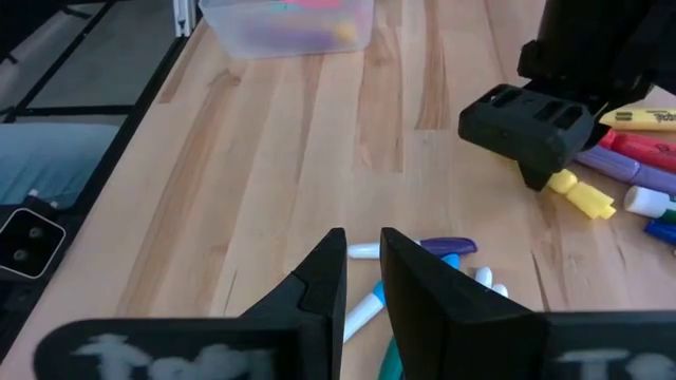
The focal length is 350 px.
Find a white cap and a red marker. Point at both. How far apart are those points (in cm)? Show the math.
White cap: at (649, 202), depth ≈ 23.0 cm
Red marker: at (653, 152), depth ≈ 25.1 cm
Offset across the image ≈ 4.2 cm
Depth offset = 25.1 − 23.0 = 2.1 cm
Total distance = √(offset across the image² + depth offset²) = √(4.2² + 2.1²) = 4.7 cm
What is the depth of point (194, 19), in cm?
45.6
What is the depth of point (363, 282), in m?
0.237
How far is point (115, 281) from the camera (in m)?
0.261
